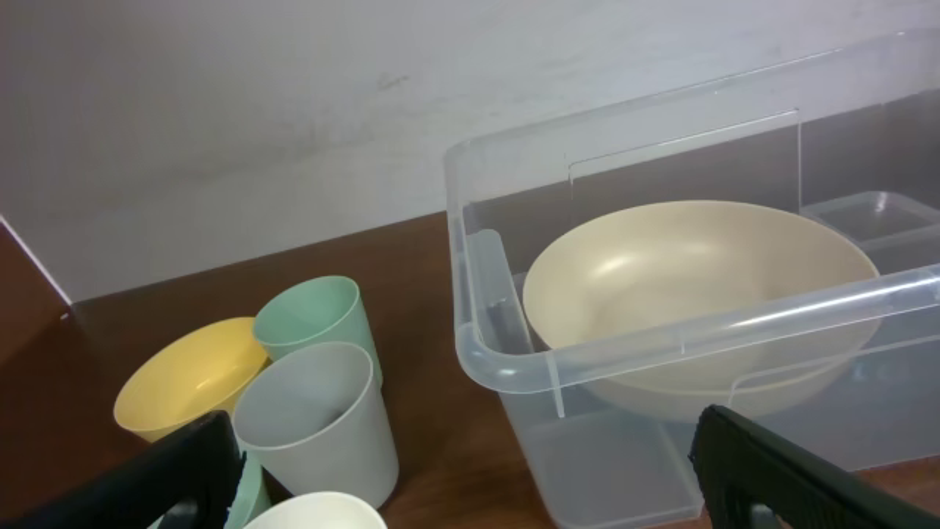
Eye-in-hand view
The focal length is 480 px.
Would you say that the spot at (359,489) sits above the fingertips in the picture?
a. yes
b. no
b.
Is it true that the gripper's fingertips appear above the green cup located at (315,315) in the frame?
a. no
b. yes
a.
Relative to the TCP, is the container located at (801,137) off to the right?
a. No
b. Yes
b.
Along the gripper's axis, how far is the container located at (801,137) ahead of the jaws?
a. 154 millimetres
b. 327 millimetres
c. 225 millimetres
b.
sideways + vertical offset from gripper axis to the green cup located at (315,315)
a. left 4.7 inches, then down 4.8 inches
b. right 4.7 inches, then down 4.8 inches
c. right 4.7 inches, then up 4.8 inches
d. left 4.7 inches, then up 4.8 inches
a.
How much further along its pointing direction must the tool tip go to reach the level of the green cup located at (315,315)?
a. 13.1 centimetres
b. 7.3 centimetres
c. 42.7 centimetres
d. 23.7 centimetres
d.
